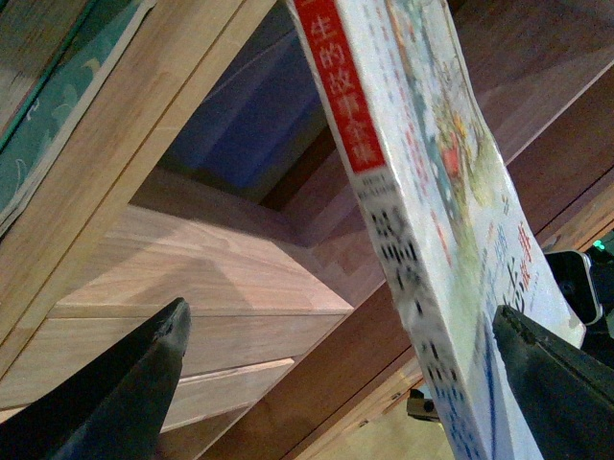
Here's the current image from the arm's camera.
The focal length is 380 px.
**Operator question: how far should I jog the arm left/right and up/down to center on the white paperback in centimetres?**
right: 3.1cm, up: 1.6cm

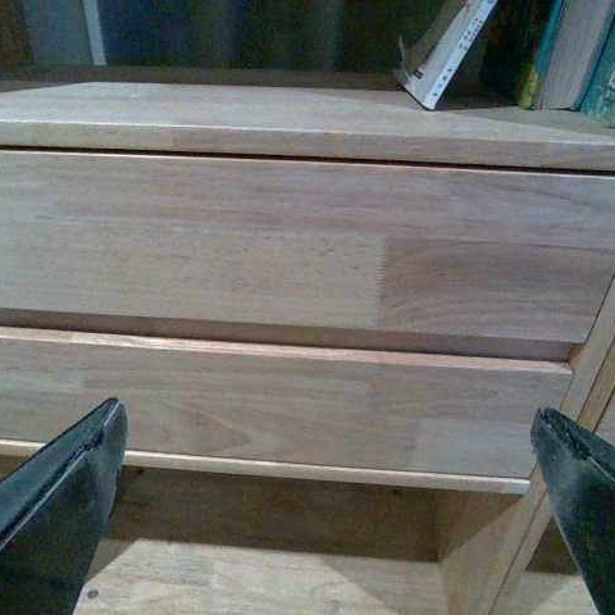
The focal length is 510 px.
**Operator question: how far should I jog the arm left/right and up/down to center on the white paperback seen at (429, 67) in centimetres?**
right: 11.4cm, up: 3.6cm

